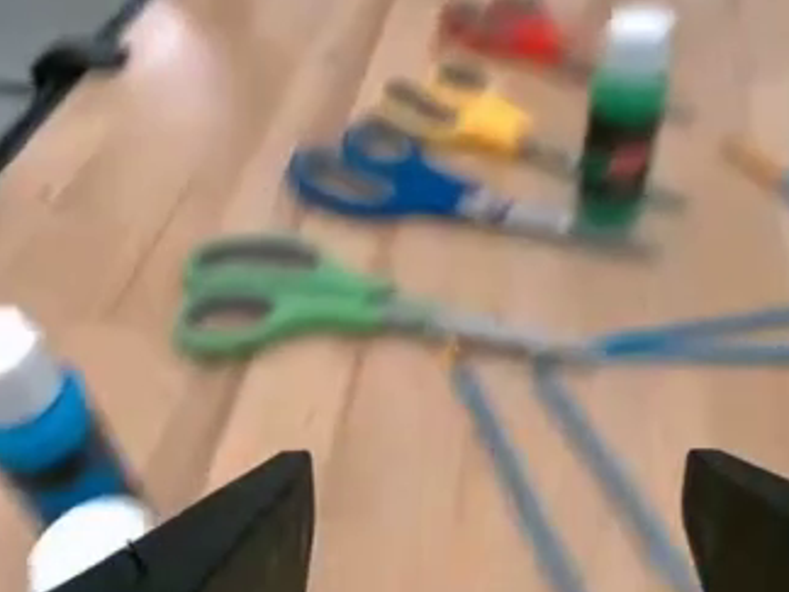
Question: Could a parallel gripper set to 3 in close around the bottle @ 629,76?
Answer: Yes.

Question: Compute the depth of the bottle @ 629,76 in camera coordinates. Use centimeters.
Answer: 33.3 cm.

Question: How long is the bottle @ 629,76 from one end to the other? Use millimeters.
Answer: 104 mm.

